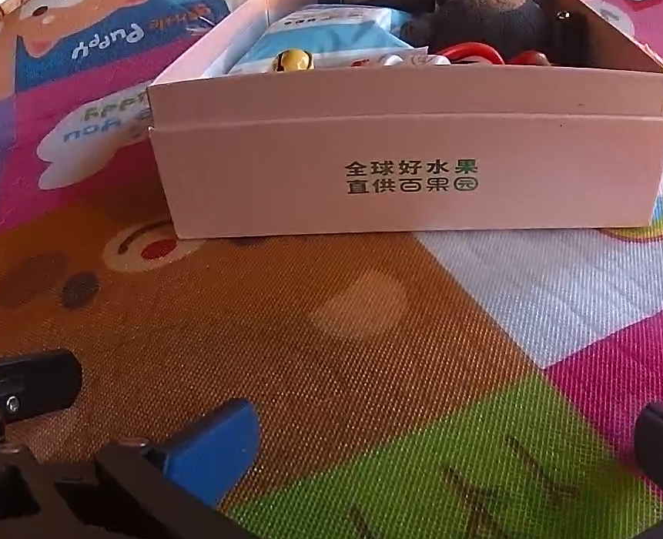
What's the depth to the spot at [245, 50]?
299 mm
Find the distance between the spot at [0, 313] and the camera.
217 mm
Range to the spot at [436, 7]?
304 mm
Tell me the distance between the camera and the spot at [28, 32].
441 mm
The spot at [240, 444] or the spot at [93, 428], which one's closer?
The spot at [240, 444]
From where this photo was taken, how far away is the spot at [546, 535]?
120 mm
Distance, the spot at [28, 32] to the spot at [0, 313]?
349 mm
